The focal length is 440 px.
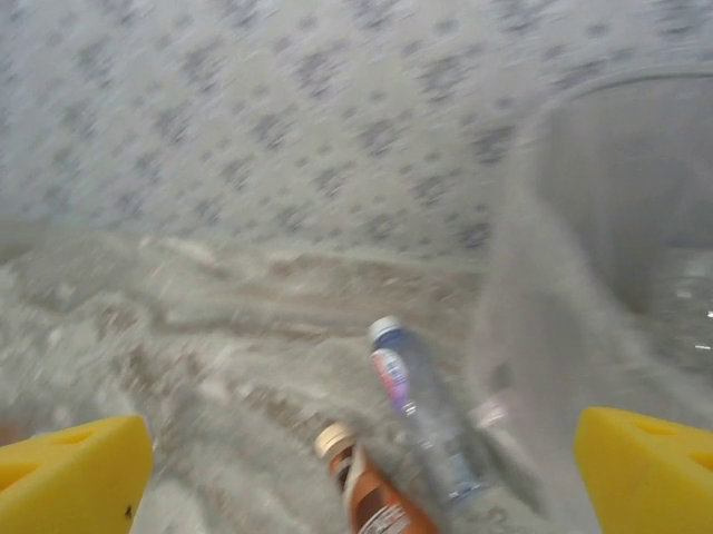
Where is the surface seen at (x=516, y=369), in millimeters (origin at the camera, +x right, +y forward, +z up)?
(81, 221, -52)

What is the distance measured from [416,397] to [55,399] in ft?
1.251

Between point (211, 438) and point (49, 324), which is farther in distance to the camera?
point (49, 324)

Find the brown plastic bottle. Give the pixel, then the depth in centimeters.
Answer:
[373,506], 33.2 centimeters

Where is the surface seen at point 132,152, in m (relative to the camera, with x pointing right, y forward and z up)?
(-0.272, 0.520, 0.138)

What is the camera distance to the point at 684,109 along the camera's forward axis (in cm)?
29.4

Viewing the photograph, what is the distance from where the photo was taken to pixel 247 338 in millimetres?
492

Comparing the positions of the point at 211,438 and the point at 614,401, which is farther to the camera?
the point at 211,438

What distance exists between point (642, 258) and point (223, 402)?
1.362ft

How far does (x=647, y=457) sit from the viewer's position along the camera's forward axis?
0.072 m

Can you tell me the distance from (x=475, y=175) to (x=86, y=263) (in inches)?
20.11

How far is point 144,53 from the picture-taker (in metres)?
0.416

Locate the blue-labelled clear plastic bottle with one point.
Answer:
(418,412)

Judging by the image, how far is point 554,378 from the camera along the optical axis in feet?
0.604

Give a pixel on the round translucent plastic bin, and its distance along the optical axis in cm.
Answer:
[624, 223], 34.3 cm

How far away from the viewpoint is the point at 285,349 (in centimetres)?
48.2

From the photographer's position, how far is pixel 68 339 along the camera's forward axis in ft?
1.653

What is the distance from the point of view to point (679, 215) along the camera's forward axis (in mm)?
337

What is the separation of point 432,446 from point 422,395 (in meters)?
0.059

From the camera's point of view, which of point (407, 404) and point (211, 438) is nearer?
point (407, 404)
